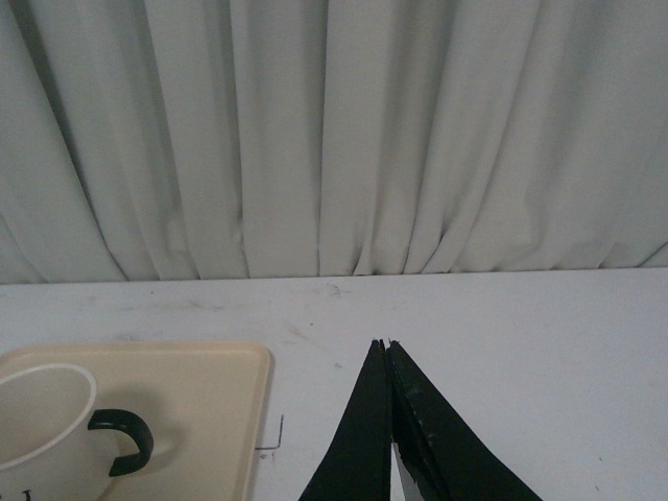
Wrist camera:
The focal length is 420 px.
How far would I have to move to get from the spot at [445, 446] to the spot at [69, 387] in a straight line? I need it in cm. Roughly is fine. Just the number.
38
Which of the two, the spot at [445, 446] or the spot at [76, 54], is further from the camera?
spot at [76, 54]
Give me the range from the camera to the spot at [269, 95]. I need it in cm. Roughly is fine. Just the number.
44
